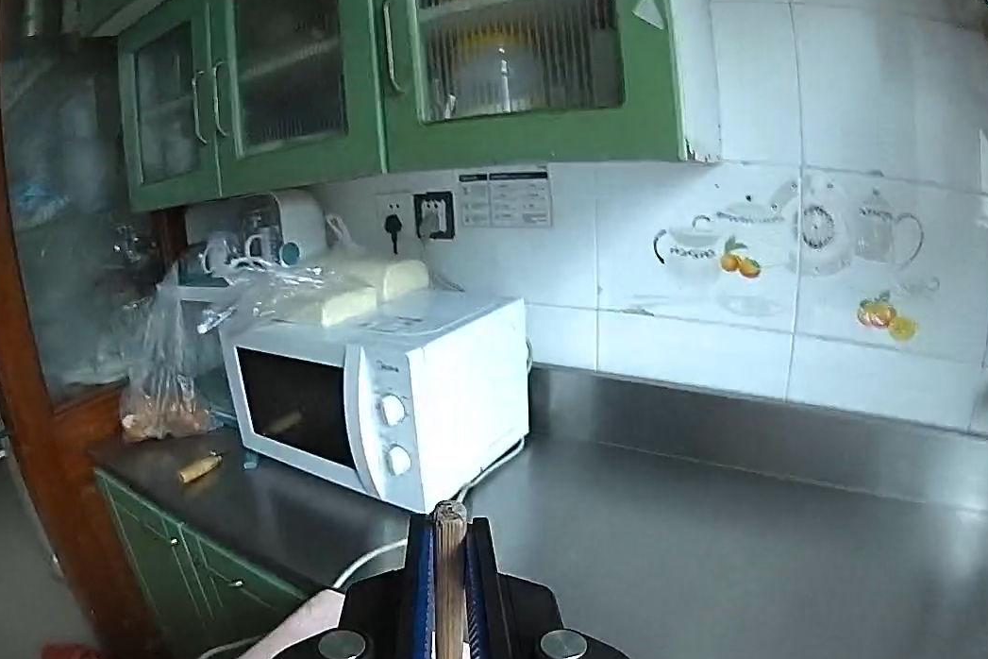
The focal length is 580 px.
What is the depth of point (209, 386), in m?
1.154
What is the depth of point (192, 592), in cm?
100.2
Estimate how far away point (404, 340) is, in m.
0.750
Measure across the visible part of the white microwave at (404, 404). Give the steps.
Real size ≈ 50.8 cm
Edges: (241, 434), (525, 382)
Size in pixels = √((525 − 241)² + (434 − 382)²) = 289 px
